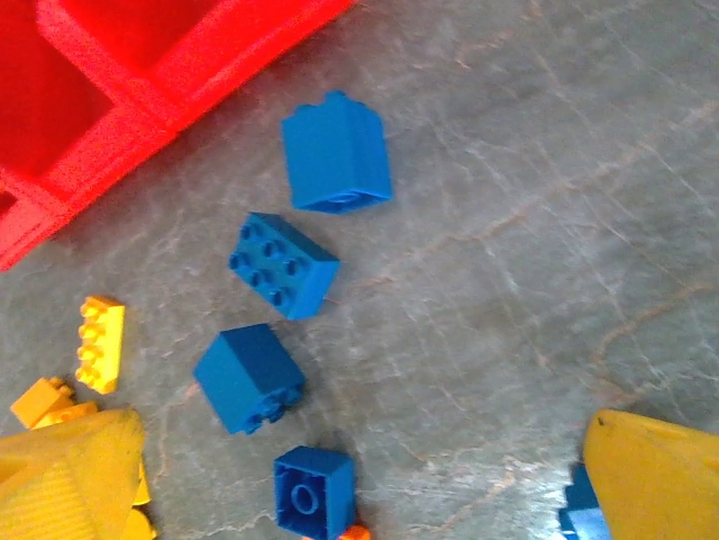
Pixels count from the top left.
If the picture were flipped upside down, would the blue lego at x=335, y=149 be below the one-stud blue brick at x=312, y=477?
(A) yes
(B) no
A
If objects in the photo were listed from top to bottom, which of the one-stud blue brick at x=312, y=477 or the blue lego at x=335, y=149 would come earlier?
(A) the blue lego
(B) the one-stud blue brick
A
For someone standing across from the camera and looking straight back at it, is the one-stud blue brick at x=312, y=477 to the left or right of the studded blue brick at x=582, y=522?
(A) left
(B) right
B
To push the one-stud blue brick at x=312, y=477 toward the studded blue brick at x=582, y=522, which side of the one-stud blue brick at x=312, y=477 does my hand go on, left or right, from the camera's view?
(A) right
(B) left
B
